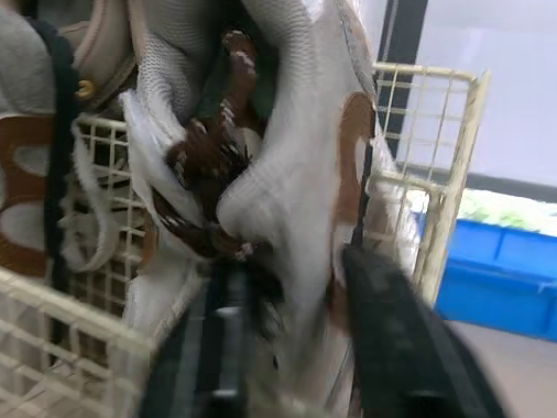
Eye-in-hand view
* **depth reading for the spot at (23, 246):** 18 cm
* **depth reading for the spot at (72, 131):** 19 cm
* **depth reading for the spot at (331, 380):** 11 cm
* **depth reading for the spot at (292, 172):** 8 cm
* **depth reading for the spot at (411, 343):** 7 cm
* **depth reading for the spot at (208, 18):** 10 cm
